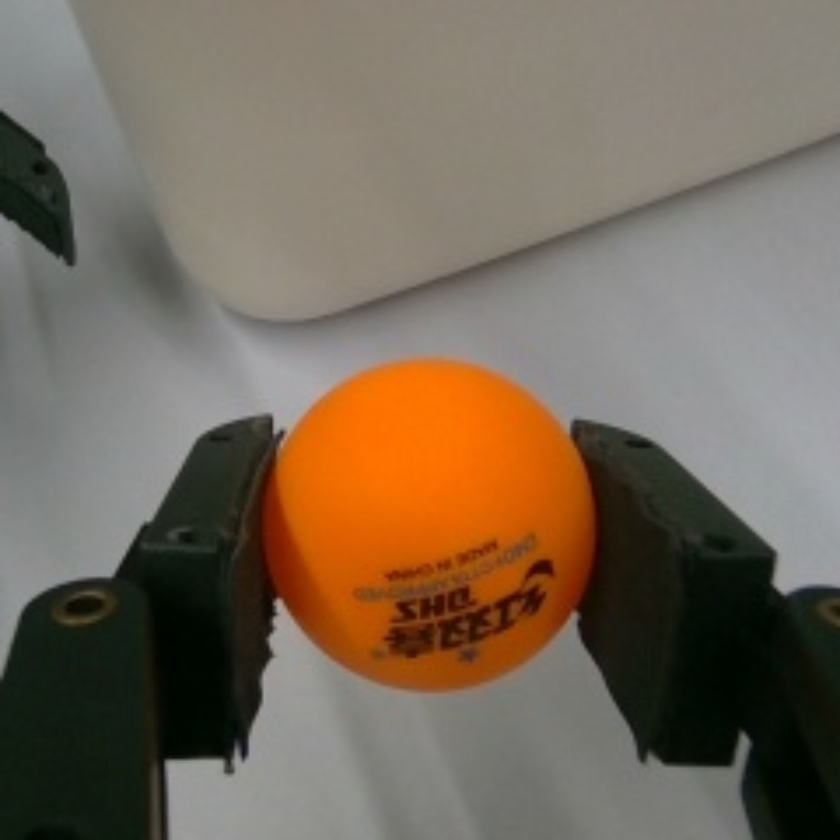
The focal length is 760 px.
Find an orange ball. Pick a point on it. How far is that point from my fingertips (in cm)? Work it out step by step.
Where the fingertips would meet: pixel (405, 464), depth ≈ 11.2 cm
Orange ball: pixel (425, 495), depth ≈ 6.7 cm
Ahead = object depth - fingertip depth = 6.7 - 11.2 = -4.5 cm
Right of the fingertips ≈ -0.2 cm
Down from the fingertips ≈ 0.0 cm
Total distance = √(ahead² + right² + down²) = √((-4.5)² + (-0.2)² + 0.0²) = 4.5 cm
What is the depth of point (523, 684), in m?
0.161
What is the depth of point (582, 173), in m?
0.193
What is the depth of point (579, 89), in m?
0.168
